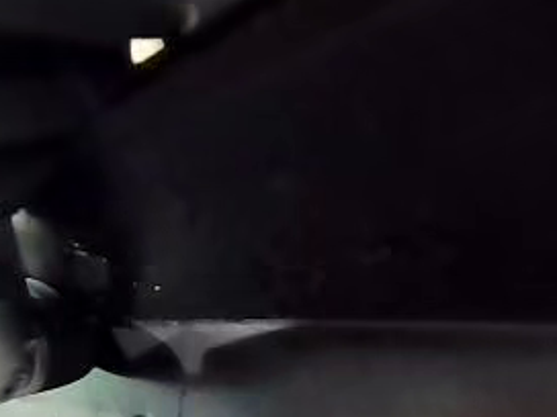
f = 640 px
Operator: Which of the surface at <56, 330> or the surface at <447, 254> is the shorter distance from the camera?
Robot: surface at <447, 254>
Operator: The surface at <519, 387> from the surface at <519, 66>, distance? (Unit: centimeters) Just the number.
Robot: 3.8
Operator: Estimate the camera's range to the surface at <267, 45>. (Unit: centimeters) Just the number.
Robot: 8.5
